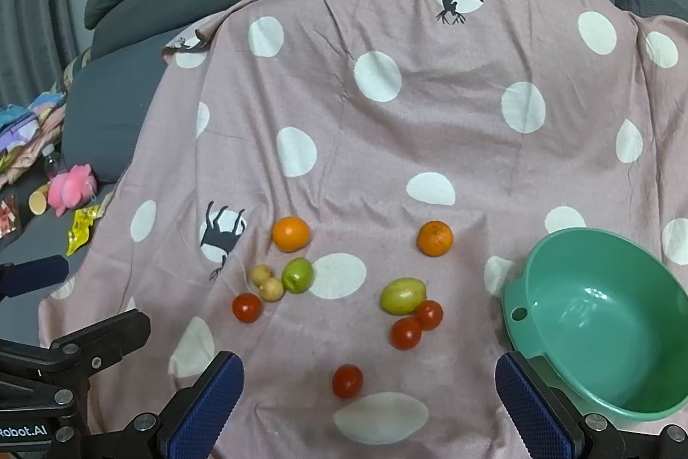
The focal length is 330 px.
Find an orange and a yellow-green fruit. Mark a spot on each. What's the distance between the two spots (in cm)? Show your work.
Orange: at (435, 239), depth ≈ 35.3 cm
Yellow-green fruit: at (403, 294), depth ≈ 29.9 cm
Difference in the image plane ≈ 6.8 cm
Depth difference = 35.3 - 29.9 = 5.4 cm
Total distance = sqrt(difference in the image plane^2 + depth difference^2) = sqrt(6.8^2 + 5.4^2) = 8.7 cm
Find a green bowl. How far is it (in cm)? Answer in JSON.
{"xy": [594, 304], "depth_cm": 29.7}
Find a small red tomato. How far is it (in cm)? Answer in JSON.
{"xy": [346, 383], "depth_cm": 24.6}
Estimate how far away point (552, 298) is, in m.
0.30
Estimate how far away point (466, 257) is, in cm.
34.6
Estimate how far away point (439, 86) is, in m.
0.37
